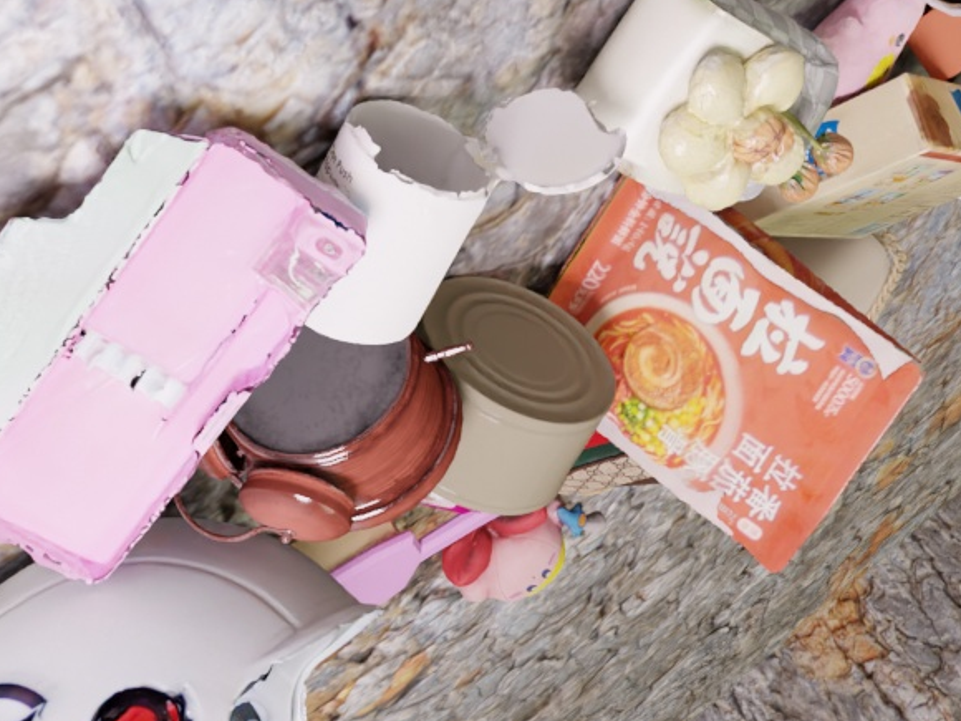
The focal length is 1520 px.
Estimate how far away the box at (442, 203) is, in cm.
73.3
